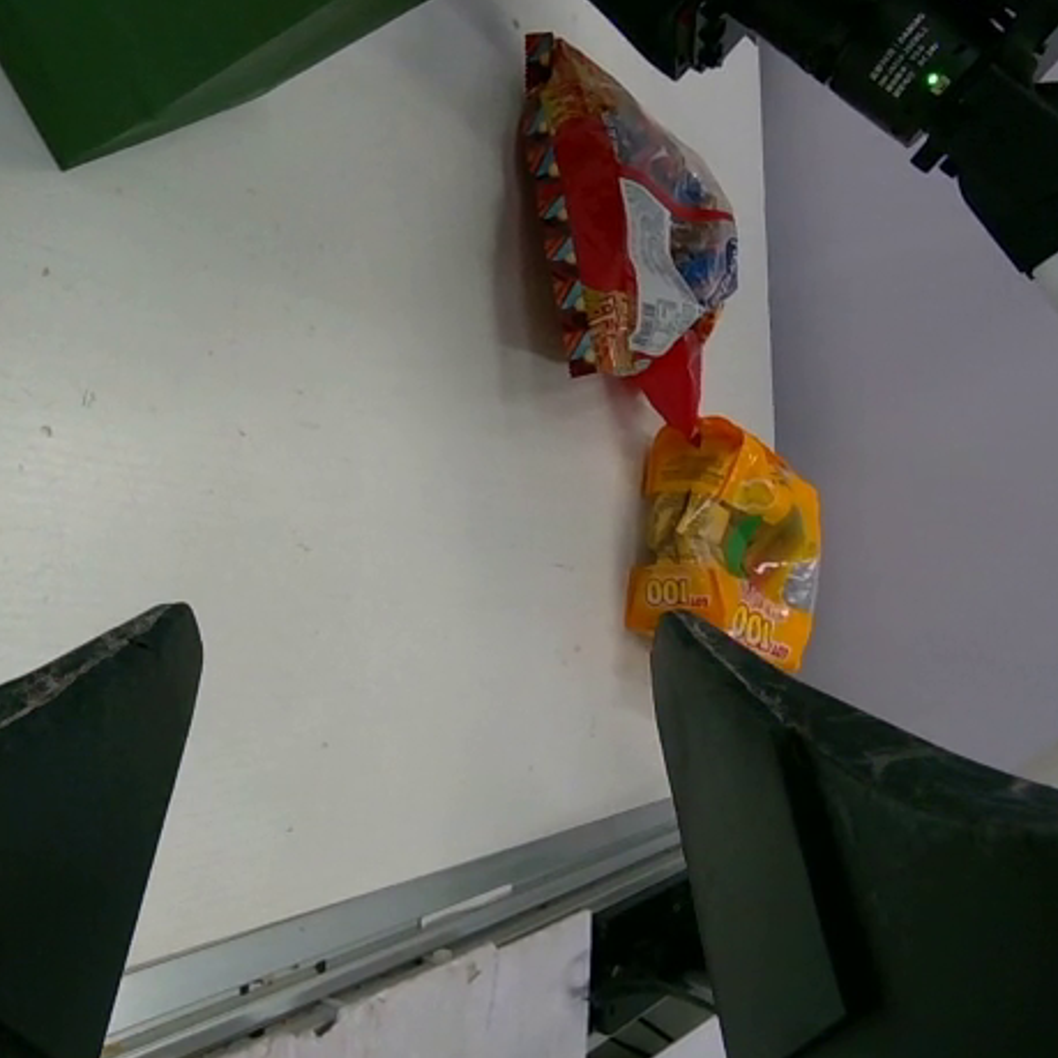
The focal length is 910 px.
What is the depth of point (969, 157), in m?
0.384
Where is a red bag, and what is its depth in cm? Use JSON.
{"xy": [637, 215], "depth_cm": 49.6}
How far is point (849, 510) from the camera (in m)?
0.830
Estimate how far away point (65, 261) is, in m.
0.318
